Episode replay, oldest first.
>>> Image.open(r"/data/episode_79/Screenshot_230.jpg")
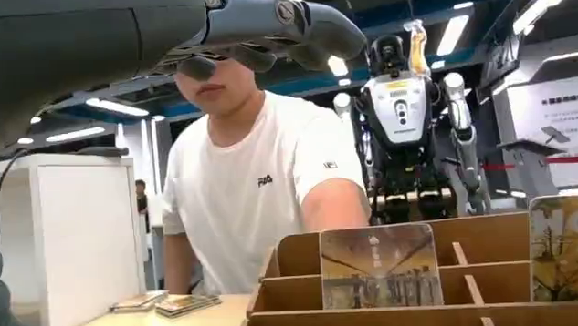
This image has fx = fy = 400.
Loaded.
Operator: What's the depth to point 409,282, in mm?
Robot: 187 mm.
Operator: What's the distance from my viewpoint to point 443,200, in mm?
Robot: 2203 mm.
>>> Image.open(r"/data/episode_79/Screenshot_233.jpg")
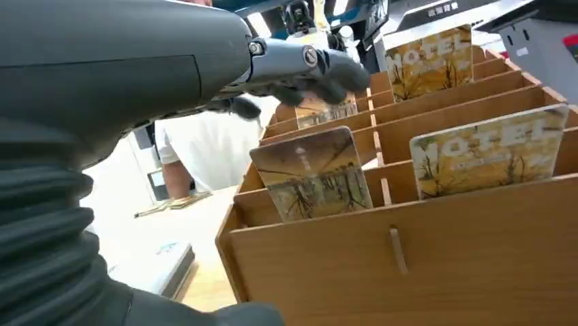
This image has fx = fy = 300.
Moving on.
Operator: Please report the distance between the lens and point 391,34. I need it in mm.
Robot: 6519 mm.
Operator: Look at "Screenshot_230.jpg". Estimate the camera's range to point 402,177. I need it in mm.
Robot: 2192 mm.
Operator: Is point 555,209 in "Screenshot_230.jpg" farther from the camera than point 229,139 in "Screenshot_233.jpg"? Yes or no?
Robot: No.
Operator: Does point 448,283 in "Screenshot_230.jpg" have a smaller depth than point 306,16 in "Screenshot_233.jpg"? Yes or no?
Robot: Yes.
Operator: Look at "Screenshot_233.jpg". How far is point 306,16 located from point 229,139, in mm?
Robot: 1668 mm.
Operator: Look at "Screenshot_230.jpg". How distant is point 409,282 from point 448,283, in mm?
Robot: 18 mm.
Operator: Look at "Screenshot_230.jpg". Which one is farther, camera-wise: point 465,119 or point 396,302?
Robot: Point 465,119.
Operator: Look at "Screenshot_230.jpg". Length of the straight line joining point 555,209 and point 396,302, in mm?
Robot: 75 mm.
